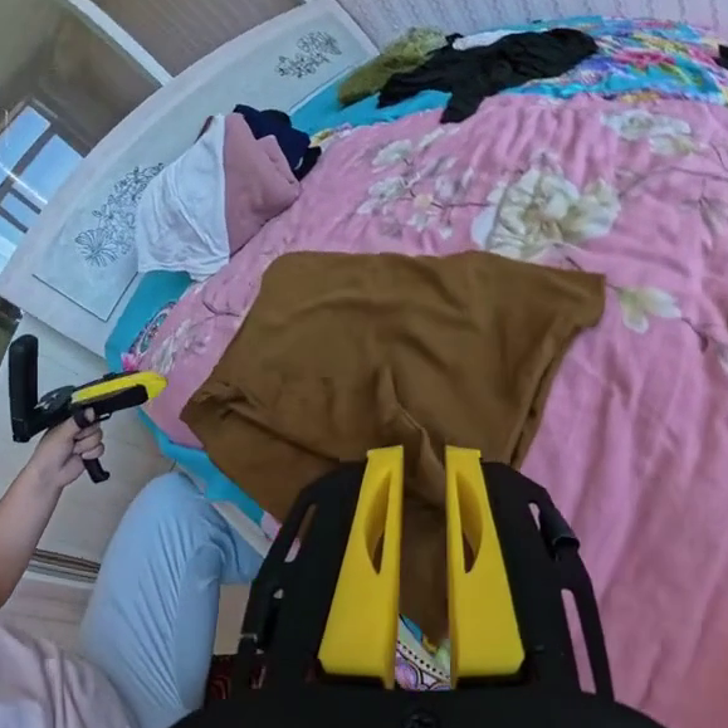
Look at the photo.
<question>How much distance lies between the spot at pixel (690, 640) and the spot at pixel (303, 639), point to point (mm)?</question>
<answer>Roughly 215 mm.</answer>
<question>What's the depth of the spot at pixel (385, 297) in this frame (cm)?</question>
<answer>Approximately 35.7 cm.</answer>
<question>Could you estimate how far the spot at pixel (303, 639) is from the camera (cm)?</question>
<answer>The camera is 5.4 cm from the spot at pixel (303, 639).</answer>
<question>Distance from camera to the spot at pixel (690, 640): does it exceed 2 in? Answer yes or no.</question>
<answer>yes</answer>
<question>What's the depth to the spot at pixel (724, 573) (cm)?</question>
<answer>Around 10.1 cm.</answer>
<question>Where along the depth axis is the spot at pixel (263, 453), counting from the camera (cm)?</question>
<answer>35.2 cm or so.</answer>
